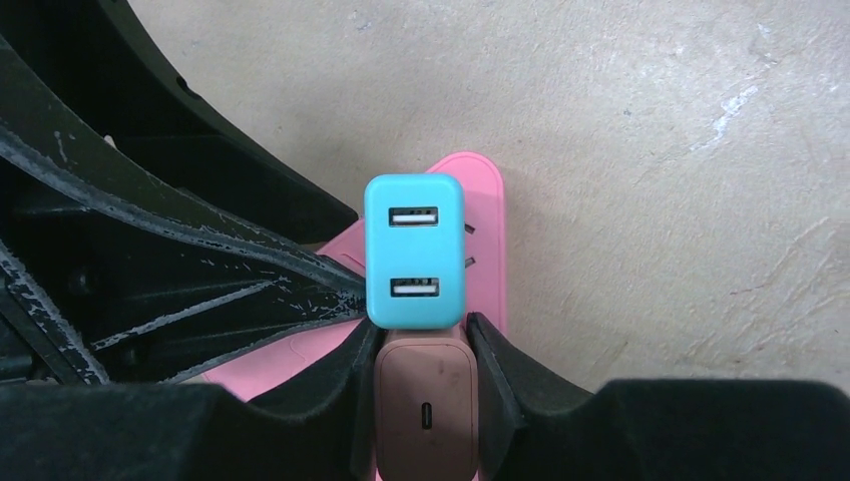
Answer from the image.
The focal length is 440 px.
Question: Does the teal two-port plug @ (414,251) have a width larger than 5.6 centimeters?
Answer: No.

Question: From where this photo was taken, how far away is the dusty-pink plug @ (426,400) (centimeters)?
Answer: 11.3 centimeters.

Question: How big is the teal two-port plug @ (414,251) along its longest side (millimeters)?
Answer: 39 millimeters.

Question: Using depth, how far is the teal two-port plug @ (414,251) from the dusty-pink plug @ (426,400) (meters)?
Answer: 0.039 meters.

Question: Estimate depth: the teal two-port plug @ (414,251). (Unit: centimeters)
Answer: 11.0 centimeters.

